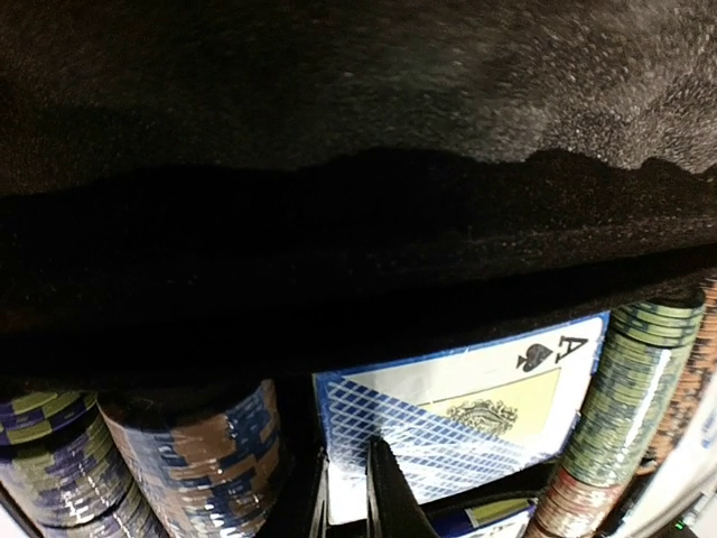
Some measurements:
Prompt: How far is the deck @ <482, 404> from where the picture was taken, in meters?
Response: 0.094 meters

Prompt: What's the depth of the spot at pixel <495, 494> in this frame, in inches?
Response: 5.2 inches

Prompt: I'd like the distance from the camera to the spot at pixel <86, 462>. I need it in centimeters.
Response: 6.4 centimeters

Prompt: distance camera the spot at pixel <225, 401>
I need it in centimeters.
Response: 6.3 centimeters

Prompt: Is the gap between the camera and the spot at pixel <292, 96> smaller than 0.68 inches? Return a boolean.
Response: false

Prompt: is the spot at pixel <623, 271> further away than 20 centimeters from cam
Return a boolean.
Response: false

